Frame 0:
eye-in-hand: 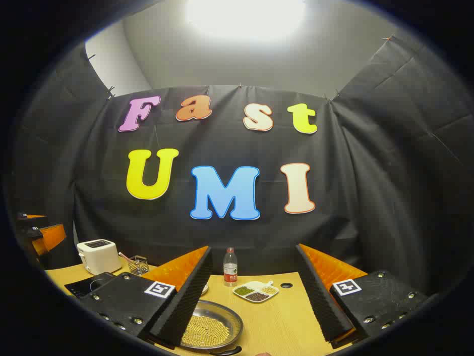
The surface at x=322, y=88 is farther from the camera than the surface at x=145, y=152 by 0.97 metres.
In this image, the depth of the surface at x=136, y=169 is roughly 0.81 metres.
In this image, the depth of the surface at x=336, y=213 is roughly 0.72 metres.
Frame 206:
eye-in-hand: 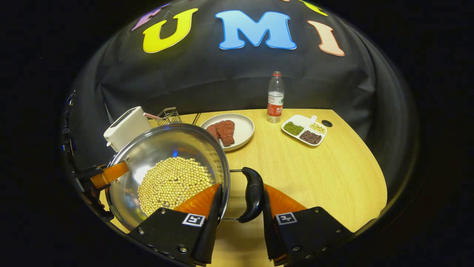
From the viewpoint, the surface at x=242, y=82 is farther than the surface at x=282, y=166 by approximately 0.18 metres.
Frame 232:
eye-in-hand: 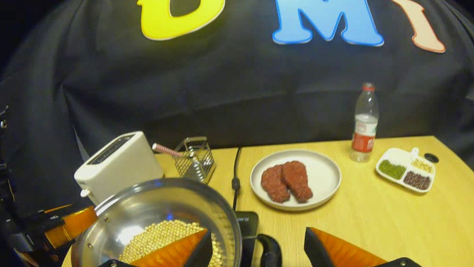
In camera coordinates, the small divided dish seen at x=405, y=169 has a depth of 0.29 metres.
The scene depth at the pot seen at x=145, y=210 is 0.27 metres.
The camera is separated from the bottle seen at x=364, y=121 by 0.36 metres.
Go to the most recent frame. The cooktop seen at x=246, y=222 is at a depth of 0.25 metres.
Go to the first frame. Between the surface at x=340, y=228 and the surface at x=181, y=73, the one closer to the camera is the surface at x=340, y=228.
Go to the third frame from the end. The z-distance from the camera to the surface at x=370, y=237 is 0.49 metres.
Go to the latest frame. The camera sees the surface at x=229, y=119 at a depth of 0.56 metres.
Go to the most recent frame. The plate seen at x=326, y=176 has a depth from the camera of 0.37 metres.
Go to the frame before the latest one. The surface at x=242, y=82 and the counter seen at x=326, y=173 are 0.50 metres apart.
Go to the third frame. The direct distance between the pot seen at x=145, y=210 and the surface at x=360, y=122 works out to 0.50 metres.
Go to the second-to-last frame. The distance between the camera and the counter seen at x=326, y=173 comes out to 0.24 metres.
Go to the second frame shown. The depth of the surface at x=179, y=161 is 0.22 metres.
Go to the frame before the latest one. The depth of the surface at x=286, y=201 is 0.09 metres.
